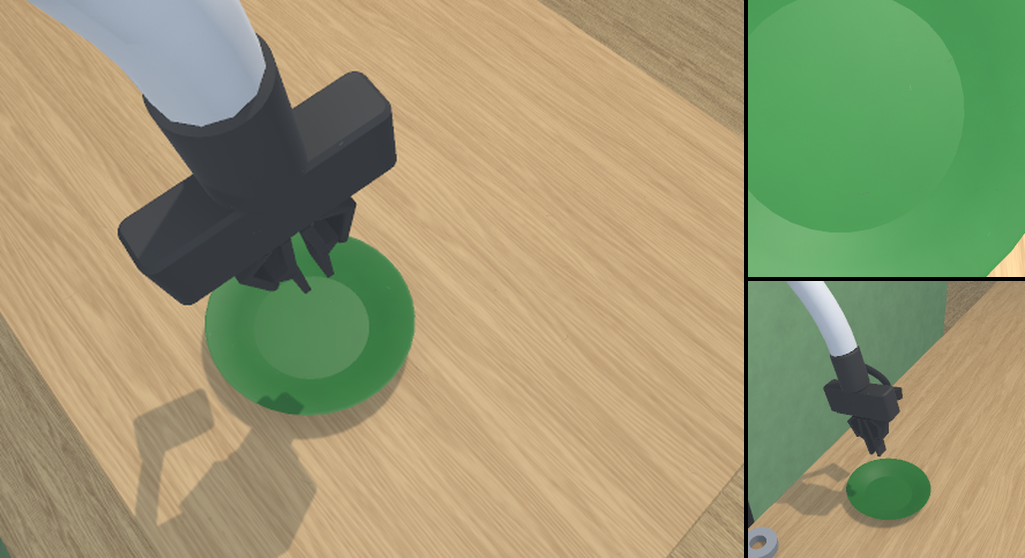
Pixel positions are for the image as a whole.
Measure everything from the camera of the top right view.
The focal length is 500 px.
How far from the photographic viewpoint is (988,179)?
229 millimetres

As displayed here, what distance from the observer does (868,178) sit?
0.224 metres

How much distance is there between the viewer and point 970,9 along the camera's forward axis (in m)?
0.210

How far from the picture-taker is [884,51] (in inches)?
8.37

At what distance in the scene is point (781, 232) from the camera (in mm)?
218

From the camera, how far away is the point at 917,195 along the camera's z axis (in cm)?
23.1

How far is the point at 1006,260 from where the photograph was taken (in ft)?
0.836

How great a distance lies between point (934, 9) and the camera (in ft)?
0.692
